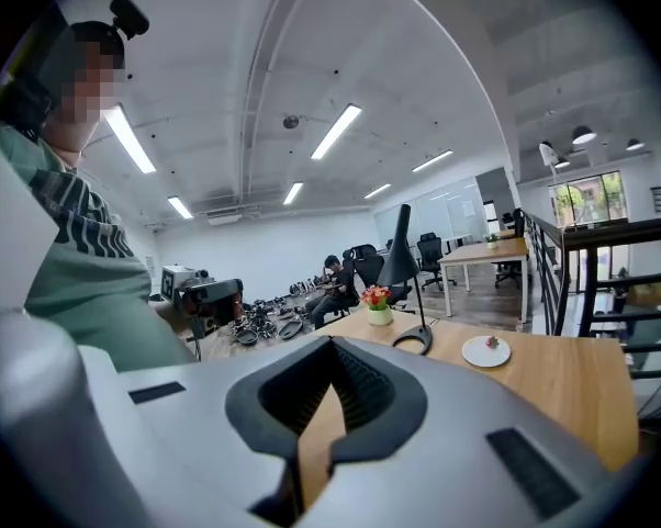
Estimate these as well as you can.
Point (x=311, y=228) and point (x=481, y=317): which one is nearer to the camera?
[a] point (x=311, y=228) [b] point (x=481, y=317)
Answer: b
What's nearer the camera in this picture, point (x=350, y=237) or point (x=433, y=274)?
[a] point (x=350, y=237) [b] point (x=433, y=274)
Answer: b
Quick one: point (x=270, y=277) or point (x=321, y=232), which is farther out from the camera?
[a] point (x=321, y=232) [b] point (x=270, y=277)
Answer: a
